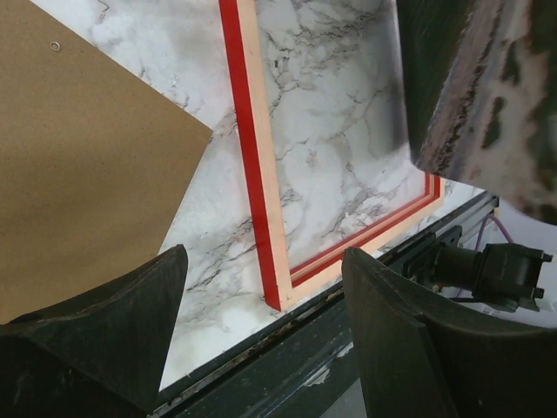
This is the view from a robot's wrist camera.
1. Estimate how far from the lens the point at 419,401 is.
It's 7 cm away.
2. Estimate how far from the lens the point at 271,192 is.
It's 26 cm away.
3. Estimate how far from the lens the point at 500,401 is.
It's 5 cm away.
4. Estimate how far from the lens the point at 77,256 is.
It's 19 cm away.
5. Estimate how far from the lens the point at 235,42 is.
It's 23 cm away.
6. Estimate how far from the lens the point at 256,246 is.
It's 29 cm away.
7. Depth reading at the point at 52,188?
Around 18 cm.
8. Taking depth into account, what's the distance between the point at 419,401 and the point at 77,256?
About 19 cm, straight-line.
